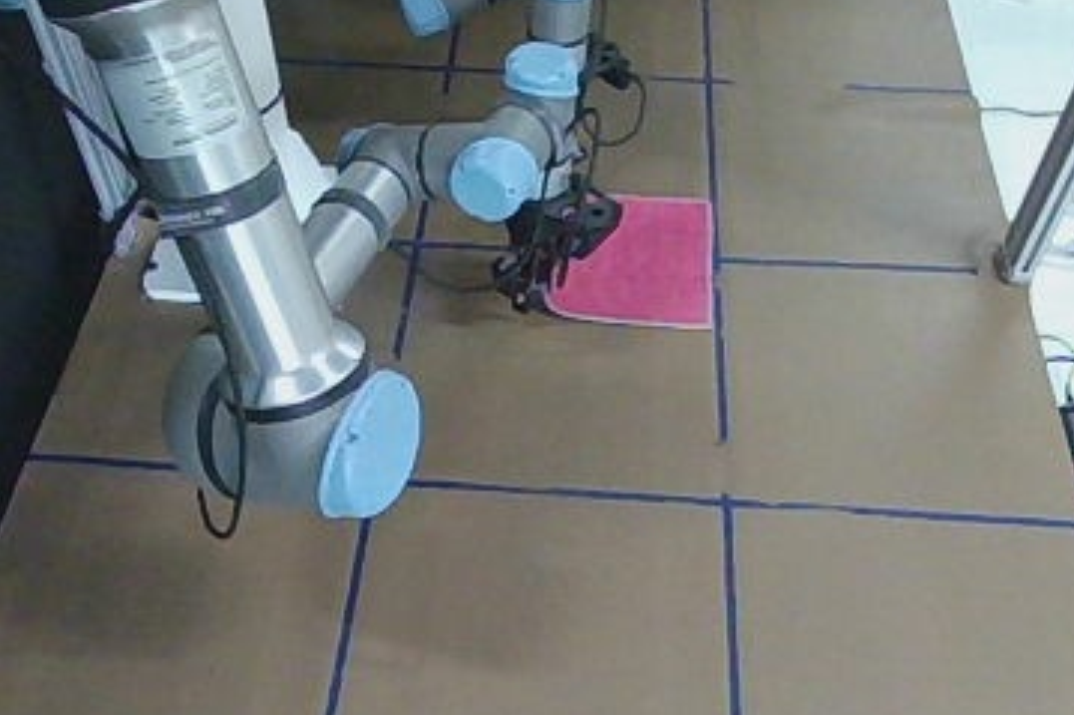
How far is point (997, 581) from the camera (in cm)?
117.7
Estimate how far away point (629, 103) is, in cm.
165.1
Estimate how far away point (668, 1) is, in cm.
181.7
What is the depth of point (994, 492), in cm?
124.3
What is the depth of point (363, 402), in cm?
81.6
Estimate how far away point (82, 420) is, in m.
1.298
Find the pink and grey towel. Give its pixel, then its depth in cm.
(653, 264), 144.8 cm
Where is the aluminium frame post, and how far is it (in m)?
(1072, 148), 1.263 m
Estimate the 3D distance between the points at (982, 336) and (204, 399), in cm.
98.8
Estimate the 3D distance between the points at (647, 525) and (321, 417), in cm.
50.2
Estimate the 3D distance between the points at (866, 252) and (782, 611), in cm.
58.4
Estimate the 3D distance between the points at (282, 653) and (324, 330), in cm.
43.3
